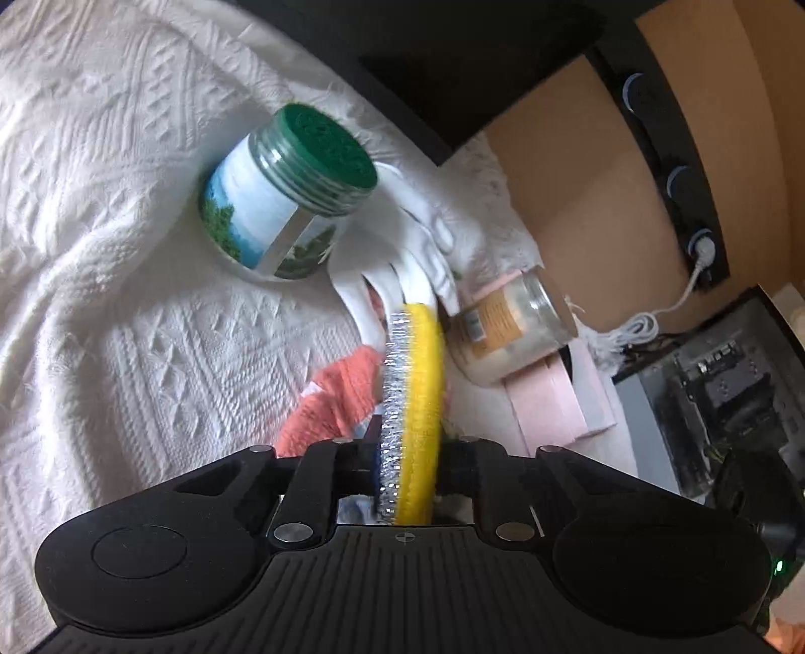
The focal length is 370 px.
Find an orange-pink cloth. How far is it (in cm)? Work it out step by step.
Position in the image: (339, 398)
Edge pixels: (306, 389), (358, 423)
Apparent size = √((358 − 306)² + (423 − 389)²) = 62 px
Real size ≈ 2.9 cm
Depth = focal length × real size ÷ apparent size = 370 × 2.9 ÷ 62 = 17.3 cm
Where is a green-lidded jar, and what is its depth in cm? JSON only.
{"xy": [277, 200], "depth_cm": 15.0}
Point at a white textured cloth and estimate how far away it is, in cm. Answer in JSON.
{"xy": [144, 364], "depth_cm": 12.3}
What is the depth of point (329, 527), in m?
0.062
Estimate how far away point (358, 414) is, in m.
0.172
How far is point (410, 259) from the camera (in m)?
0.210
